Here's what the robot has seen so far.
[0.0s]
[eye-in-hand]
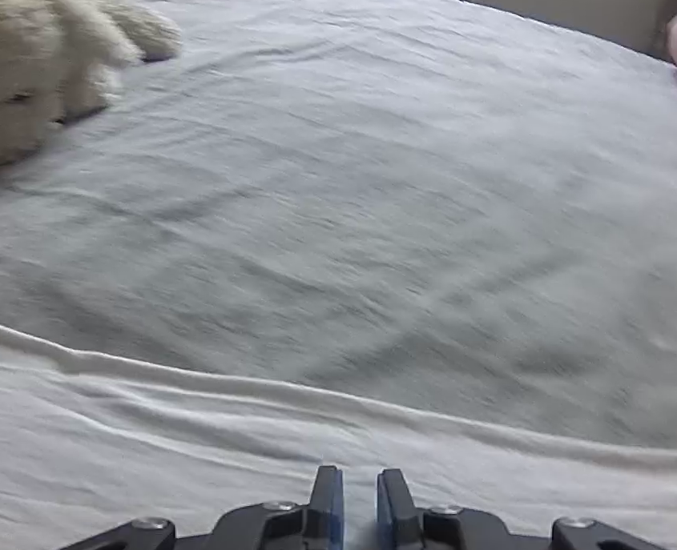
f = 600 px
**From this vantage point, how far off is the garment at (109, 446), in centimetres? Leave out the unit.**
17.0

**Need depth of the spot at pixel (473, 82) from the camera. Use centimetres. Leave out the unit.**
57.5

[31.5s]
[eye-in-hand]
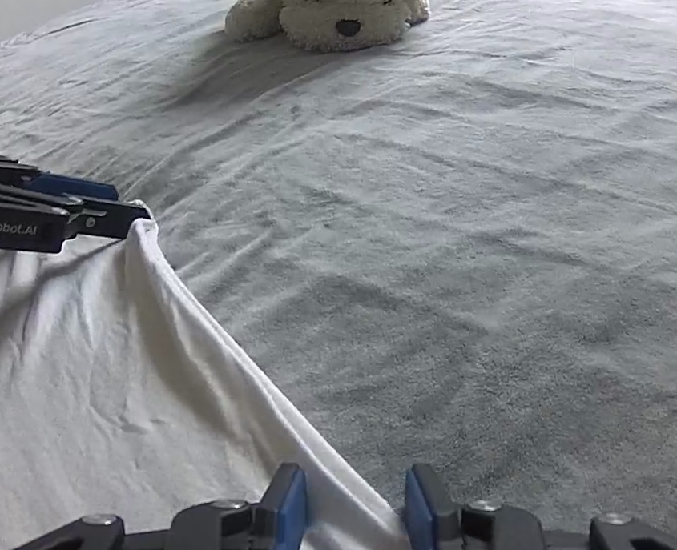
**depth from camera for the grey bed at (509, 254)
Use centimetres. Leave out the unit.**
23.6

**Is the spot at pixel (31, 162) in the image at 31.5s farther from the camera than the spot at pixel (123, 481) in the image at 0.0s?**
Yes.

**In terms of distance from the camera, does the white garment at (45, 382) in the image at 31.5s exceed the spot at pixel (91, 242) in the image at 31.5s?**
No.

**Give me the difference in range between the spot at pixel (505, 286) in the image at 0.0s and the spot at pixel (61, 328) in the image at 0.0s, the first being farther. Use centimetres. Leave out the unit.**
5.8

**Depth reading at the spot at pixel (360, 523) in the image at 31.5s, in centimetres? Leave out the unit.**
14.1

